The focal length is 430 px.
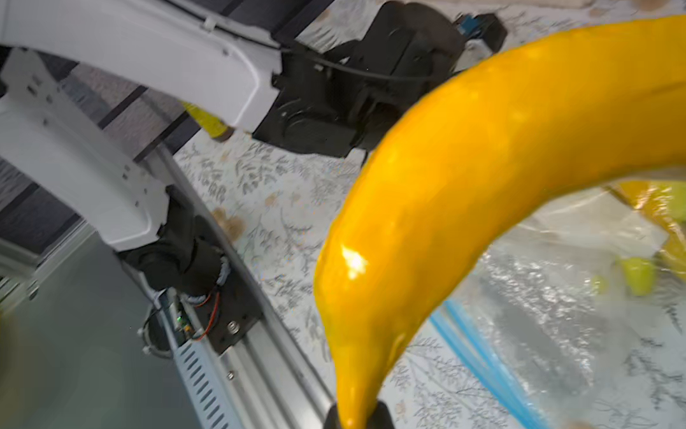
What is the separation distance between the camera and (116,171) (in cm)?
38.8

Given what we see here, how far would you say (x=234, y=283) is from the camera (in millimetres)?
546

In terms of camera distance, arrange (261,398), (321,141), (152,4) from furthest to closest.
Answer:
1. (261,398)
2. (321,141)
3. (152,4)

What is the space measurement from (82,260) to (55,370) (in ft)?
0.506

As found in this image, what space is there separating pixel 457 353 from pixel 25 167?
391 mm

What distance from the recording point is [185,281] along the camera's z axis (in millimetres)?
509

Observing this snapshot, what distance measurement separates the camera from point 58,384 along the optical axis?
1.933ft

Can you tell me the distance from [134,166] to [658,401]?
19.41 inches

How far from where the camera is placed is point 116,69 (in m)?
0.284

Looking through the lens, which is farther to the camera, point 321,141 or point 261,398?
point 261,398

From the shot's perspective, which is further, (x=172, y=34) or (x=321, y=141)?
(x=321, y=141)

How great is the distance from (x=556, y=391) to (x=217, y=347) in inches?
14.11

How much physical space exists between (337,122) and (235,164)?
35.5cm

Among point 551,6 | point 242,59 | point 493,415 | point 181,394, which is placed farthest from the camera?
point 551,6

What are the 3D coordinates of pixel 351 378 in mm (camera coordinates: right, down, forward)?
(2, 29, 84)

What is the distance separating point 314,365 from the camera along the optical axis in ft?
1.530

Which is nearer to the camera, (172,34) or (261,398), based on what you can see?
(172,34)

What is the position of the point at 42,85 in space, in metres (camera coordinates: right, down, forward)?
(-0.221, -0.089, 0.313)

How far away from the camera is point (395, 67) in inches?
13.09

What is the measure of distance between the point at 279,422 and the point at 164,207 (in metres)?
0.238

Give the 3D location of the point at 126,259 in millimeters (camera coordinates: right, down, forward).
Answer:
(-223, 42, 451)

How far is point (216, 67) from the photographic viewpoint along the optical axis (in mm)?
298

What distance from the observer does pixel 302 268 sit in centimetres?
52.6
